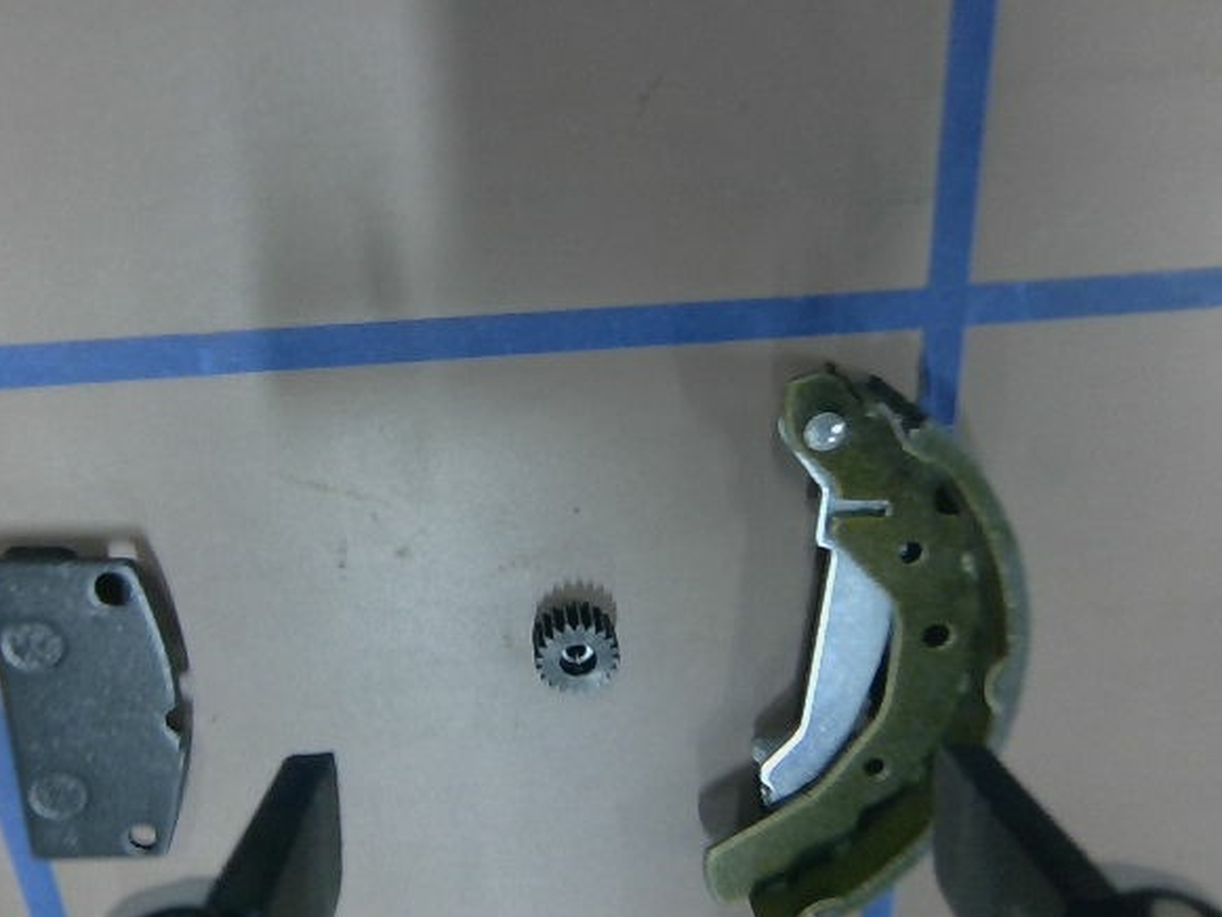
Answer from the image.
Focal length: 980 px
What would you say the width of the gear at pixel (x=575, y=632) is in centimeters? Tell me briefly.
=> About 2.1 centimetres, judging by the image.
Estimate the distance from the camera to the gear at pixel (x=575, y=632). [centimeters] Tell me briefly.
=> Around 24.2 centimetres.
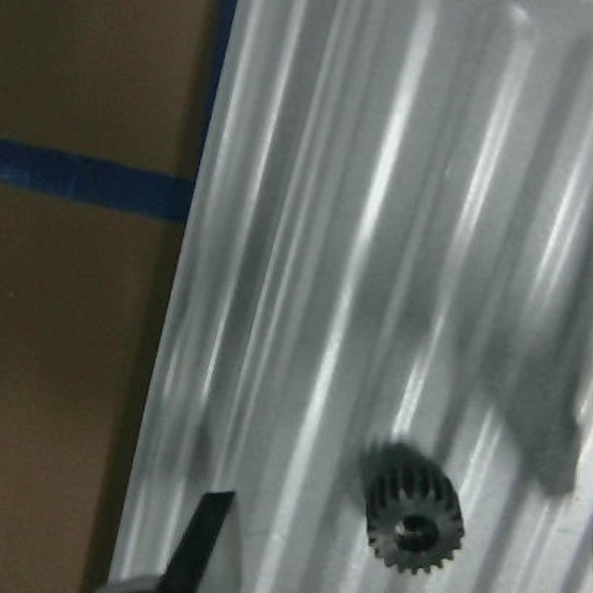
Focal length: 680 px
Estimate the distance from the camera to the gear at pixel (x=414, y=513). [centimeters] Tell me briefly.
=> Around 14.7 centimetres.
